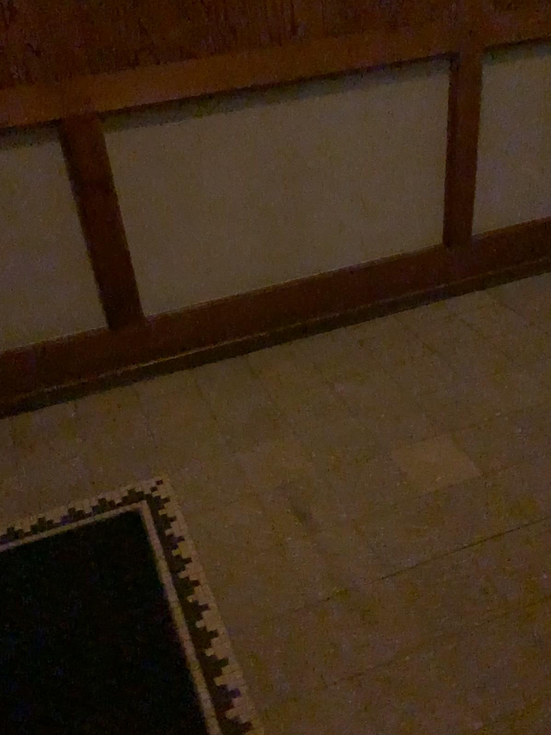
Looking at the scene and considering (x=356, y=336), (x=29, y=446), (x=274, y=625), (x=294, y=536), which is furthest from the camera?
(x=356, y=336)

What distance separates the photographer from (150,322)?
8.15 feet

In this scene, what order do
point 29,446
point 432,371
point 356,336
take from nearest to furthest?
point 29,446 → point 432,371 → point 356,336

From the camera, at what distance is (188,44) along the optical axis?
208cm

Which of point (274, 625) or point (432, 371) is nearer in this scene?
point (274, 625)

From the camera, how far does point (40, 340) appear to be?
7.79 feet

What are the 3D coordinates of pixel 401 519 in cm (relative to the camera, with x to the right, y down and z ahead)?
(32, 39, 187)

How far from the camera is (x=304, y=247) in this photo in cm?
256

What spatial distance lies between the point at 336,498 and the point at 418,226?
3.91 ft

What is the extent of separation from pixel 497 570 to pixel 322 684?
0.50 m

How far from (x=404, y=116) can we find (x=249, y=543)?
4.90ft

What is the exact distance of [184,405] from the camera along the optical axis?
7.77 ft

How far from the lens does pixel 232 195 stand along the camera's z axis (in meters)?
2.38

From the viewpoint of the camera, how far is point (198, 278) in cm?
248

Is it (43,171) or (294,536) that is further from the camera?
(43,171)

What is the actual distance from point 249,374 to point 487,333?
0.86 metres

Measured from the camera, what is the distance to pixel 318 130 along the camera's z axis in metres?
2.37

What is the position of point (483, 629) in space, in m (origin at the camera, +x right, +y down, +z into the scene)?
(0.45, 0.57, 1.57)

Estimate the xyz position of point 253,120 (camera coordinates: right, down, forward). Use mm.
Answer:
(-68, -766, 2275)

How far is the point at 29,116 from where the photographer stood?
204 cm

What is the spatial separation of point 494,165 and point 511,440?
1117 millimetres

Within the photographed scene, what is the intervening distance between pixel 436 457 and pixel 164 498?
766 mm

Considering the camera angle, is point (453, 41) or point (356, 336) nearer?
point (453, 41)
